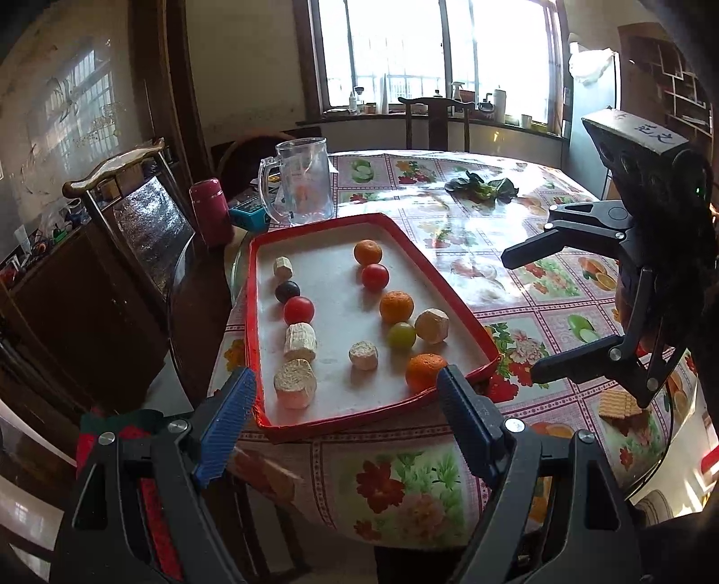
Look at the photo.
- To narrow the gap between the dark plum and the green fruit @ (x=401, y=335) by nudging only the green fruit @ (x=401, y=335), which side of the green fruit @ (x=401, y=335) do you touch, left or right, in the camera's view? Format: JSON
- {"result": "right"}
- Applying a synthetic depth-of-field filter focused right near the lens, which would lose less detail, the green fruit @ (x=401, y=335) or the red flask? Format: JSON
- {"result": "the green fruit"}
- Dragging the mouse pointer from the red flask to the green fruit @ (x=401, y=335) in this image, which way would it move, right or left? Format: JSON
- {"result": "right"}
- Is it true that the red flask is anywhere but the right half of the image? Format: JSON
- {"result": "yes"}
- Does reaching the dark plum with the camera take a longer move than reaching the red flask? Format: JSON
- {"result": "no"}
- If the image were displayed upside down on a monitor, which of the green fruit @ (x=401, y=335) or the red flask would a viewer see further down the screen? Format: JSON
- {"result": "the red flask"}
